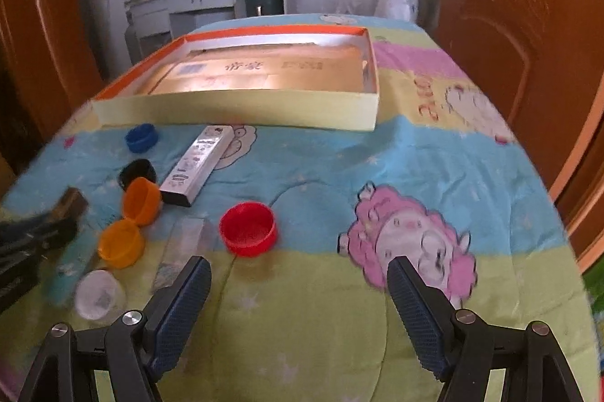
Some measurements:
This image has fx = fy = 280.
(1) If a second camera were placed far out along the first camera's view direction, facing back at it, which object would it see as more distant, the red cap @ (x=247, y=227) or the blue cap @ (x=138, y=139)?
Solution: the red cap
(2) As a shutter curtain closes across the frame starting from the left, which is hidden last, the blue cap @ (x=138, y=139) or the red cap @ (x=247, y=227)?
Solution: the red cap
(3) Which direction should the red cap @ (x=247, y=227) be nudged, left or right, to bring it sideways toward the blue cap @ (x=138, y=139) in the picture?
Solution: left
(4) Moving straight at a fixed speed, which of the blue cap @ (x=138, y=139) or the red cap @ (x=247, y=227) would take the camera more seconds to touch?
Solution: the blue cap
